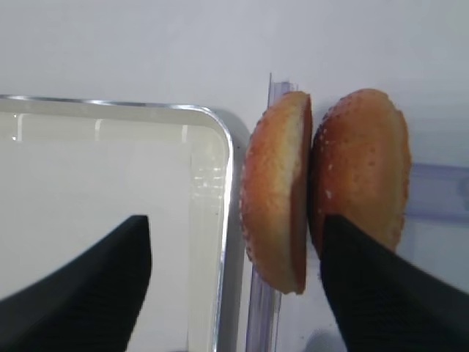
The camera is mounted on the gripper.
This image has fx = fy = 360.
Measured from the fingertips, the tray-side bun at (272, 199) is 2cm away.
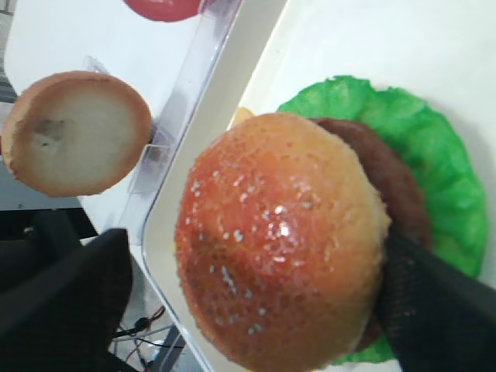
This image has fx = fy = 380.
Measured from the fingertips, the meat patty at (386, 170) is 6cm away.
